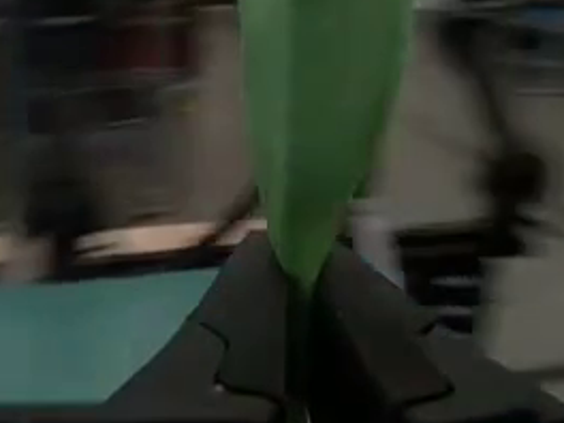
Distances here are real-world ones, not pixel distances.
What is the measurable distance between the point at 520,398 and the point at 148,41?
4.27 meters

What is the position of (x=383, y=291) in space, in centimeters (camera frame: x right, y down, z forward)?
(1.2, 0.9, 8.5)

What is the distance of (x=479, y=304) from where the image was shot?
3.285 feet

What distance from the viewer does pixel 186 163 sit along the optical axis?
3676mm

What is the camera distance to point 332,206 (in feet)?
0.30

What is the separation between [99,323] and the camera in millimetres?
766

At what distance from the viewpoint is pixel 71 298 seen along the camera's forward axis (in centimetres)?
81.0

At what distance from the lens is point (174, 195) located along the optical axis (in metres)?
3.29

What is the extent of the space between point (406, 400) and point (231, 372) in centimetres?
1.6

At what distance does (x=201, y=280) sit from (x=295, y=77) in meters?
0.79

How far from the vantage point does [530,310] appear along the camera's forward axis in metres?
2.62

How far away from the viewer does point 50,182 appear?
77.5cm

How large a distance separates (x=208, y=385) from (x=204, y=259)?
0.83m

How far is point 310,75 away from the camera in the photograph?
0.278 ft

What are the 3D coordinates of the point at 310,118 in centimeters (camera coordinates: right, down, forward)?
(0.3, -1.2, 8.7)

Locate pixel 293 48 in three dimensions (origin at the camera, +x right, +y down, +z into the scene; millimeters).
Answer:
(1, -20, 83)
